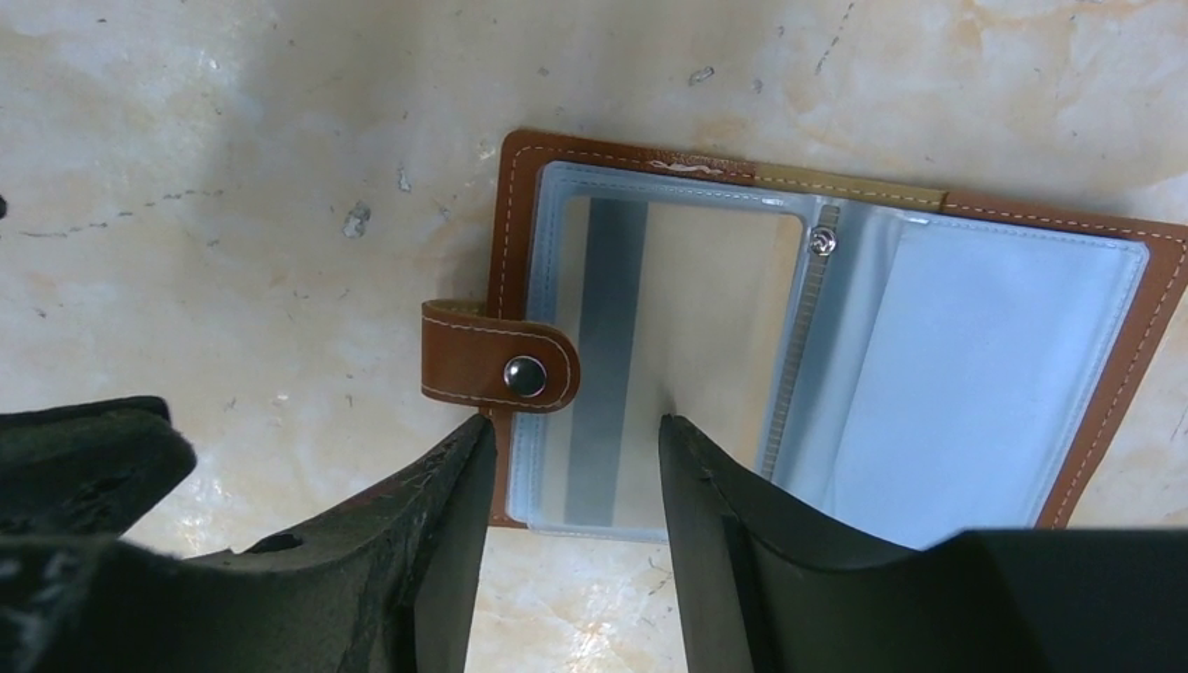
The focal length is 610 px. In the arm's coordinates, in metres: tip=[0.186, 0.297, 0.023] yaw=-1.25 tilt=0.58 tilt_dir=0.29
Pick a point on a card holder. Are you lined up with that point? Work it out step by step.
Card holder: pixel (922, 403)
Spot straight below the gripper: (578, 408)
Offset right in the picture: about 0.089 m
Offset up in the picture: about 0.003 m
Picture right, in the arm's axes = (cos(yaw), sin(yaw)) = (cos(-1.25), sin(-1.25)) = (0.315, -0.949)
Picture up, in the arm's axes = (-sin(yaw), cos(yaw)) = (0.949, 0.315)
Move = offset right * picture right + offset up * picture up = 0.089 * (0.315, -0.949) + 0.003 * (0.949, 0.315) = (0.031, -0.084) m
New position = tip + move = (0.186, 0.297) + (0.031, -0.084) = (0.217, 0.213) m
Length of the move = sqrt(0.031^2 + (-0.084)^2) = 0.090 m
Lined up (within 0.02 m)? 0.090 >= 0.02, so no
